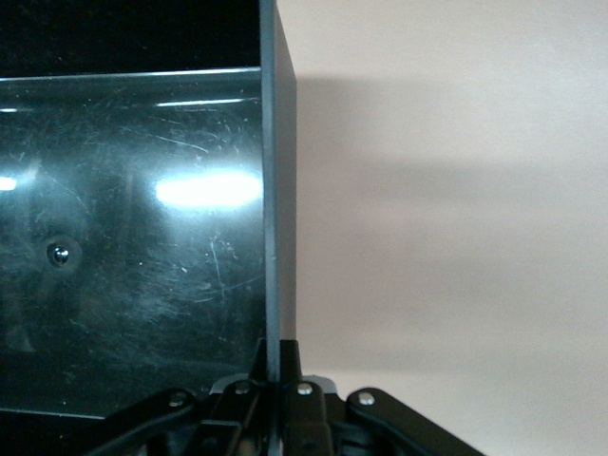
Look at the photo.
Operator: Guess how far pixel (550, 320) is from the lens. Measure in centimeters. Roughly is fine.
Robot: 34 centimeters
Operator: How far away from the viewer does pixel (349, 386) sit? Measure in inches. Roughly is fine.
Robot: 14 inches
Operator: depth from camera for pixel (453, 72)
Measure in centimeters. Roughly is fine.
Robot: 28 centimeters
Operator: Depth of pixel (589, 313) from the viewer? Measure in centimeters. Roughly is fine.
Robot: 34 centimeters
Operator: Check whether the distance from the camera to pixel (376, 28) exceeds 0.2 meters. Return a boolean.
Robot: true
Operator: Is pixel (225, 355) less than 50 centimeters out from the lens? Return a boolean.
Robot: true
